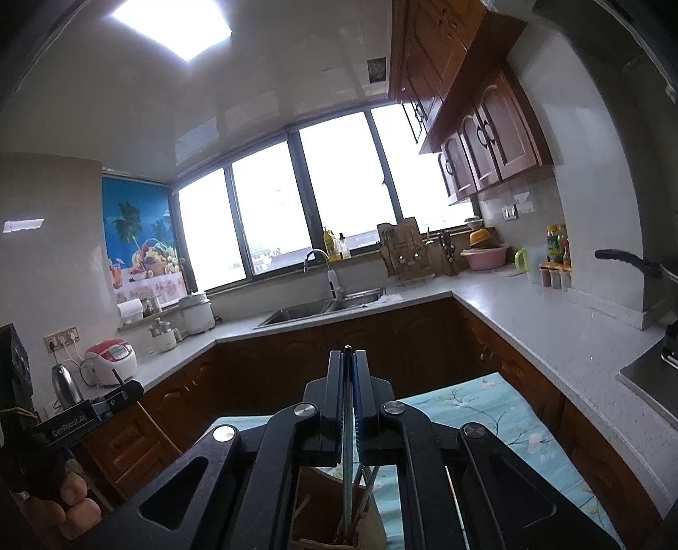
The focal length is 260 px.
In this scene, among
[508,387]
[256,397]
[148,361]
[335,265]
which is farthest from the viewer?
[335,265]

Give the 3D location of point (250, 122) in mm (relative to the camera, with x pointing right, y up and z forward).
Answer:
(-713, 1265, 1587)

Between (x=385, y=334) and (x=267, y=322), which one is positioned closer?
(x=385, y=334)

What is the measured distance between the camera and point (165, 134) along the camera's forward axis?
122.9 centimetres

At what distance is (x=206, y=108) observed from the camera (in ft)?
3.91

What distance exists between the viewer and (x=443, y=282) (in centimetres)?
135.5

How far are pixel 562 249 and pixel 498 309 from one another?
0.44 m

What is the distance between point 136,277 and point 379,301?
5.559ft

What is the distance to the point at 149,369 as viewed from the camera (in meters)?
1.02

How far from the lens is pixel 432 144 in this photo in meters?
1.52

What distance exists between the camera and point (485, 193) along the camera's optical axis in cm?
148.0

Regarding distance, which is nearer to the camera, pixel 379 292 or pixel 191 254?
pixel 379 292

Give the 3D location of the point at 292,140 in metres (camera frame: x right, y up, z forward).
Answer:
(-0.431, 1.232, 1.873)

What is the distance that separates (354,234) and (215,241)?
120.1 centimetres

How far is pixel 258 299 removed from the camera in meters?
1.98

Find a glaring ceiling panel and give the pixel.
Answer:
(169, 25)

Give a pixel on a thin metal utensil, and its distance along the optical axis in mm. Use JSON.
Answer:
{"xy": [346, 476], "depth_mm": 93}

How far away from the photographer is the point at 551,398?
37.1 cm

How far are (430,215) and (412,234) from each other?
0.46 metres
